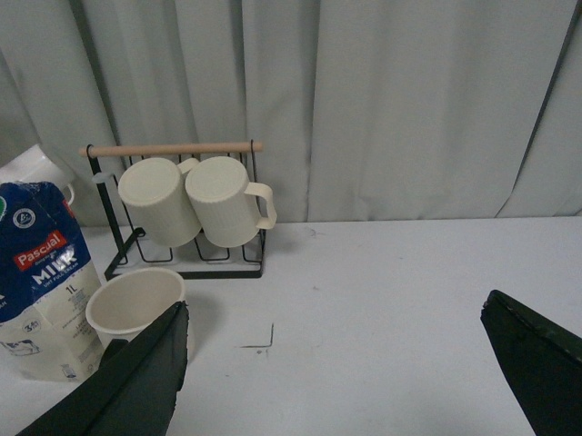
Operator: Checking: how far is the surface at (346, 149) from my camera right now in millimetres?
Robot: 552 mm
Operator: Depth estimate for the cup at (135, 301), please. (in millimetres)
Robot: 415 mm
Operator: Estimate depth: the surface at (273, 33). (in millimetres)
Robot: 459 mm
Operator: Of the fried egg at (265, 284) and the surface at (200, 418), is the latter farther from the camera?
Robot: not in the image
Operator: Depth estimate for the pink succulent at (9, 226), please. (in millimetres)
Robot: not visible
